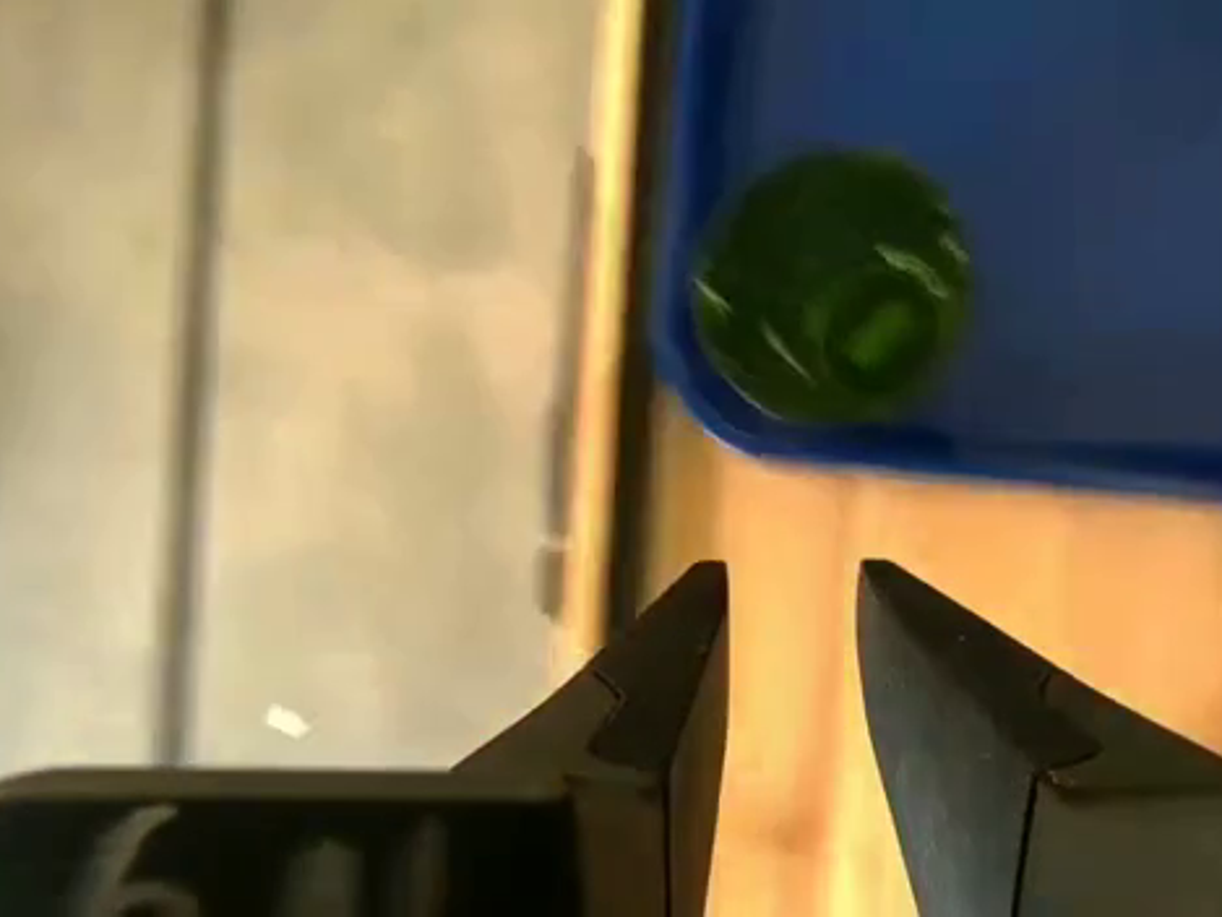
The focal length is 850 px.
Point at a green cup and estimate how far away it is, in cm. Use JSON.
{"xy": [832, 269], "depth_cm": 28.0}
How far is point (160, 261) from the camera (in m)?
1.665
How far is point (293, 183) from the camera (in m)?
1.557
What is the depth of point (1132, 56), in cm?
34.3
